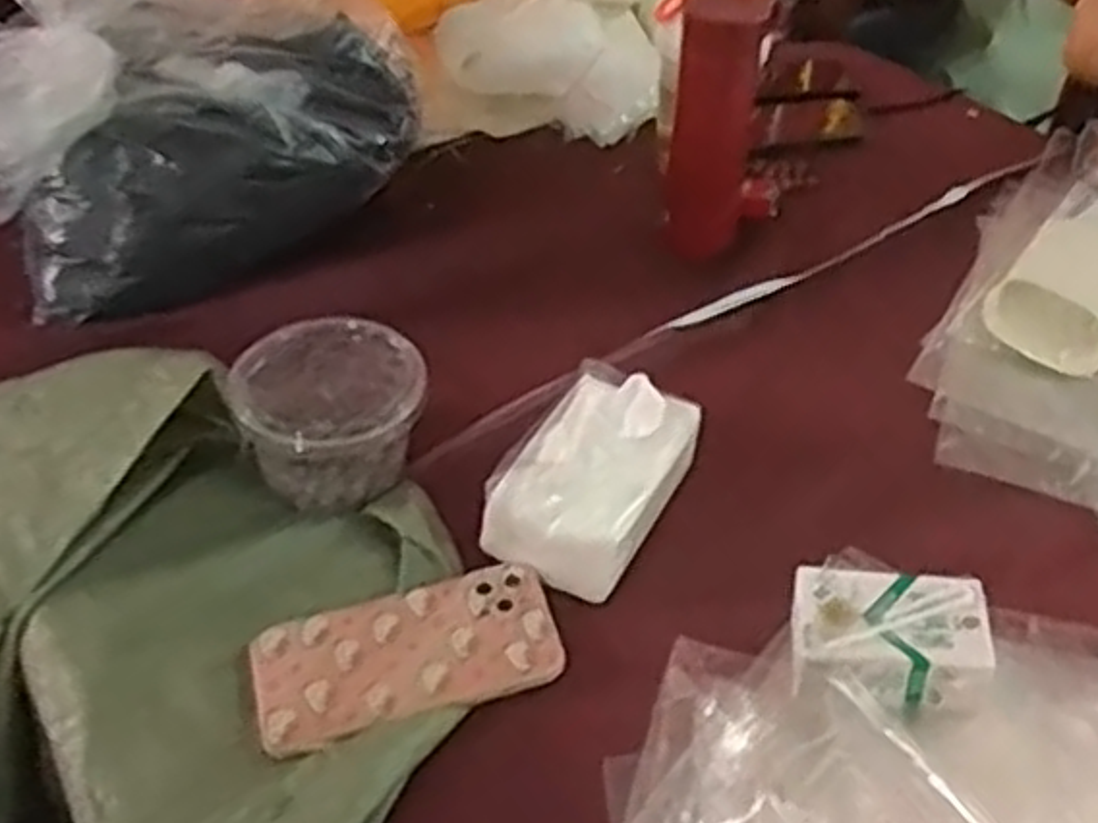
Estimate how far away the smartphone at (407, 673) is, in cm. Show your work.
Edge pixels: (253, 701), (554, 616)
Physical span across the line of sight ~ 17.6 cm
Apparent span = sqrt((554 - 253)**2 + (701 - 616)**2) = 313 px
Focal length ~ 1150 px
Distance = focal length * physical span / apparent span = 1150 * 17.6 / 313 = 64.7 cm
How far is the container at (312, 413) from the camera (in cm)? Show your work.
Edge pixels: (223, 393), (426, 393)
Physical span across the line of sight ~ 13.0 cm
Apparent span = 426 - 223 = 203 px
Distance = focal length * physical span / apparent span = 1150 * 13.0 / 203 = 73.6 cm
